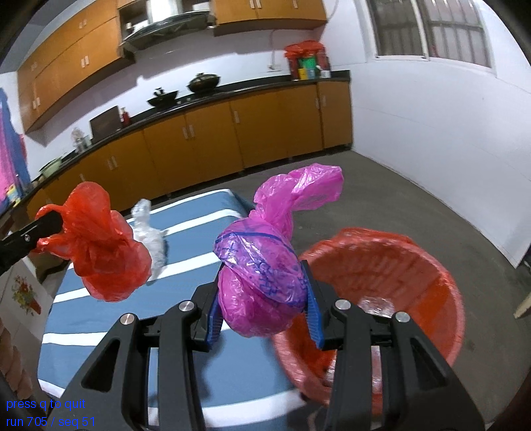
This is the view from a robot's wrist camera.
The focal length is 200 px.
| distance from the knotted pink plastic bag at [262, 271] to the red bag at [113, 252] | 0.143 meters. |
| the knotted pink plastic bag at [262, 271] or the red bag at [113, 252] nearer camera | The knotted pink plastic bag. |
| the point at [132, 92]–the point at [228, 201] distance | 2.040 meters. |
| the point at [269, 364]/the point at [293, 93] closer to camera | The point at [269, 364]. |
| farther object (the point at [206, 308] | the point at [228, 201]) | The point at [228, 201]. |
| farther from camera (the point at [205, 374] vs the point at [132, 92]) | The point at [132, 92]. |
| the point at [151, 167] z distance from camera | 1.507 meters. |
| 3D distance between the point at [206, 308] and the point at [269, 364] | 0.168 meters. |
